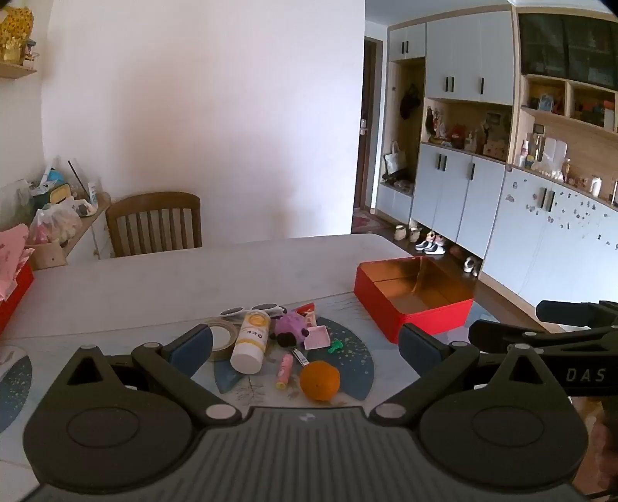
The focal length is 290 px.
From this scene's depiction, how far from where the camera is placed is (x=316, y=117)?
133.0 cm

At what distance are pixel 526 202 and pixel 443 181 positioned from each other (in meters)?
0.87

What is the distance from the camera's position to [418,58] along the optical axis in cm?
224.6

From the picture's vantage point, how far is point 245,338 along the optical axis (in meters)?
0.41

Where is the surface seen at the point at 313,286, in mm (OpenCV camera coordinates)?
(16, 61, 619)

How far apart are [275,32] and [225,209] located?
91.6cm

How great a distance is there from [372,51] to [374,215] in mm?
2006

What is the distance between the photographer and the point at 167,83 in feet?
3.27

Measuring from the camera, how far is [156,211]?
3.933 feet

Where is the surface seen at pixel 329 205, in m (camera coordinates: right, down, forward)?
(0.127, -0.292, 1.581)

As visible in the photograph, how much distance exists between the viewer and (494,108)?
1846 mm

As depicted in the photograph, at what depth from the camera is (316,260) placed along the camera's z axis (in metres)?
0.73

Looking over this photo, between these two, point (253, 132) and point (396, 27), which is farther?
point (396, 27)

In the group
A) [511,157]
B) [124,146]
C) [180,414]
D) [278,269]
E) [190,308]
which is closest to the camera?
[180,414]

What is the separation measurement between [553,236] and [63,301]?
96.18 inches

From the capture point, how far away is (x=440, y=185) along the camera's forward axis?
7.828 ft

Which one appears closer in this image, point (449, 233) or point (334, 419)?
point (334, 419)

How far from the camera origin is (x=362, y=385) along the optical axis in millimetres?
385

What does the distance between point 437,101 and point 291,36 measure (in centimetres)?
192.7

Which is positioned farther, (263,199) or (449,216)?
(449,216)

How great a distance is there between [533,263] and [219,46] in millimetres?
2332

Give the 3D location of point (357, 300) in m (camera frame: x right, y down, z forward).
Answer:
(0.104, 0.086, 0.582)

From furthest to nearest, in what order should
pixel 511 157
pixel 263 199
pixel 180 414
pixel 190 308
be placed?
1. pixel 511 157
2. pixel 263 199
3. pixel 190 308
4. pixel 180 414
